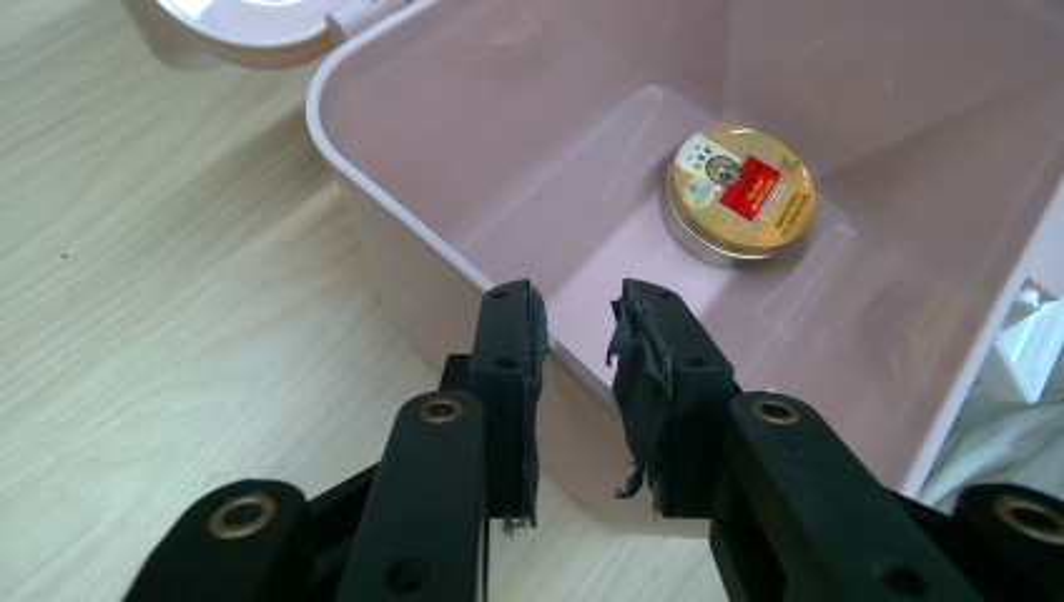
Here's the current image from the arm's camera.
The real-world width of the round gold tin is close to 6.8 cm.
